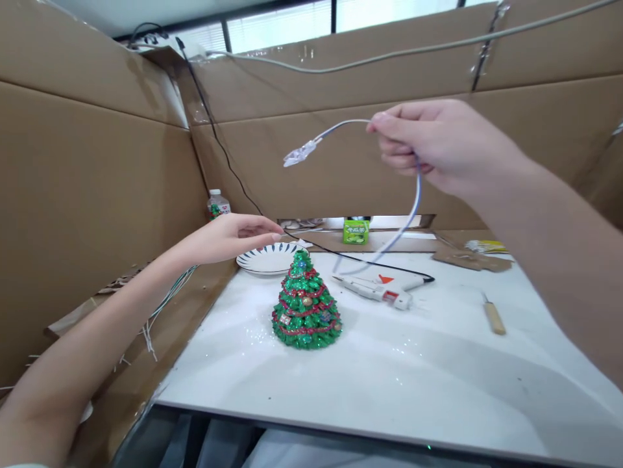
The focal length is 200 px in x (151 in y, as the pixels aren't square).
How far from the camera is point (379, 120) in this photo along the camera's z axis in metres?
0.191

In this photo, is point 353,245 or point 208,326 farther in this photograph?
point 353,245

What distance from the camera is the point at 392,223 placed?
2.434ft

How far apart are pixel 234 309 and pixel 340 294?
19.6 cm

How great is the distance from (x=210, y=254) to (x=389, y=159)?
0.697ft

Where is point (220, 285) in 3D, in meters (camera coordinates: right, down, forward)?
(-0.192, 0.143, 0.401)

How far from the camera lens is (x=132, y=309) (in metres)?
0.174

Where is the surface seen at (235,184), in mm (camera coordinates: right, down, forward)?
(-241, -209, 624)

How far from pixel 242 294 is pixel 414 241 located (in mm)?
490

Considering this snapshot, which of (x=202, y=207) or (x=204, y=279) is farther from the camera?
(x=202, y=207)

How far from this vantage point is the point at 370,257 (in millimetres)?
526

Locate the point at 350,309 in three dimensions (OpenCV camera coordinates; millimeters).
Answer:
(61, 165, 346)

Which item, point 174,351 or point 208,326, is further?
point 208,326

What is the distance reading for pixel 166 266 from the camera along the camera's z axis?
0.178m

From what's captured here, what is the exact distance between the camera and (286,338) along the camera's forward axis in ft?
0.883

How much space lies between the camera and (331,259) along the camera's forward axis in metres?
0.511

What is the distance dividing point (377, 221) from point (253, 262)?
1.503ft

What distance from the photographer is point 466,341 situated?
11.43 inches

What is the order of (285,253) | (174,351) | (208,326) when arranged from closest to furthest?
(174,351)
(208,326)
(285,253)

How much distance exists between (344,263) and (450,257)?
23.7cm

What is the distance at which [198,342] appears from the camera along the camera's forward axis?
265 mm

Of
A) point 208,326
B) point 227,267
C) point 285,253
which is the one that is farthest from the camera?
point 285,253

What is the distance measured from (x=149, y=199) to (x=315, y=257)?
1.437 ft
